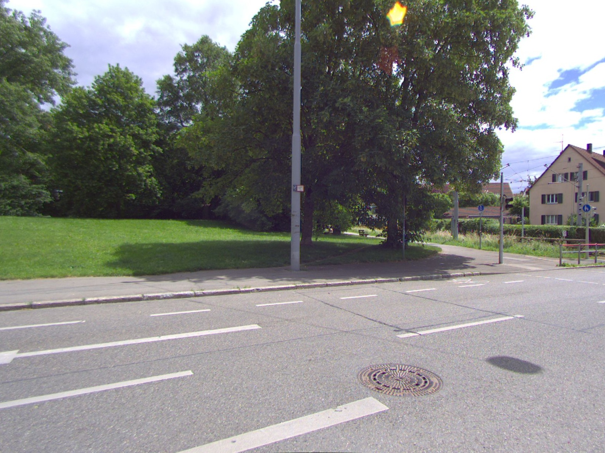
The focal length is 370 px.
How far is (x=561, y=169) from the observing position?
164ft

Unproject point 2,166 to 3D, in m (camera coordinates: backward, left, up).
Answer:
(-40.85, 31.71, 6.10)

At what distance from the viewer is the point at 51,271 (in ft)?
33.2

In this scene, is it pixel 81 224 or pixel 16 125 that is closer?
pixel 81 224

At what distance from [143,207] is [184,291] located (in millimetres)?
41178

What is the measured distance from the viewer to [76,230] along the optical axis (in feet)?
70.8

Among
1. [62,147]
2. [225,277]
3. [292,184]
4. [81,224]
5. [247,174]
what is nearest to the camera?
[225,277]

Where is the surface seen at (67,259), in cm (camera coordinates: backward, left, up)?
(-1192, 731, -100)

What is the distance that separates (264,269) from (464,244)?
1871 centimetres

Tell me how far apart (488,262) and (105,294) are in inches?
547

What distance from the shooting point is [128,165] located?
33.9m

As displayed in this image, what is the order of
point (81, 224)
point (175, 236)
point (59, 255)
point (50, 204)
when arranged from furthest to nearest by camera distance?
point (50, 204)
point (81, 224)
point (175, 236)
point (59, 255)

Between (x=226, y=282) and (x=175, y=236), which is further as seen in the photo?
(x=175, y=236)

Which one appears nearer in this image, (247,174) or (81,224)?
(247,174)

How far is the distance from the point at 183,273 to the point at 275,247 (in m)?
6.86

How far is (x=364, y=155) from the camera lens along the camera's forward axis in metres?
12.1

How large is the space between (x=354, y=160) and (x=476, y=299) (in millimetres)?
6143

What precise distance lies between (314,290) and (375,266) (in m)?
4.79

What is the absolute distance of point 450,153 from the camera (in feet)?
47.0

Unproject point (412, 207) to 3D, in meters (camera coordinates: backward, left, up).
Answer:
(-19.48, -5.83, 0.97)

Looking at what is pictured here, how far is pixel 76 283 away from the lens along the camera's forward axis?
346 inches

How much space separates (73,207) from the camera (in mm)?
34527

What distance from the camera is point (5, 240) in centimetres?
1587
